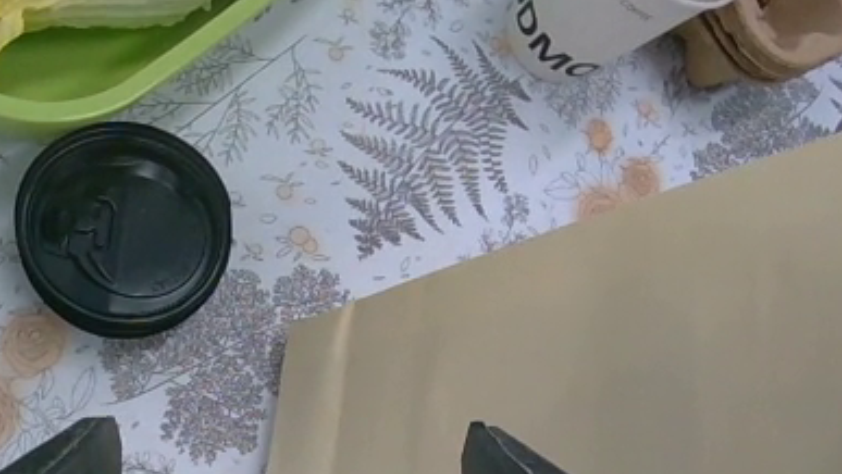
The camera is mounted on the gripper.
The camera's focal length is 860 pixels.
Query: Relative to the photo, should the black lid be pushed down or up so it arrives at the green plastic tray near x=57, y=81?
Result: up
Query: with the gripper stationary, does the green plastic tray near x=57, y=81 need to move left to line up with it?
Result: no
Query: Does the black lid need moving right or left to be centred horizontally in the frame?
Result: right
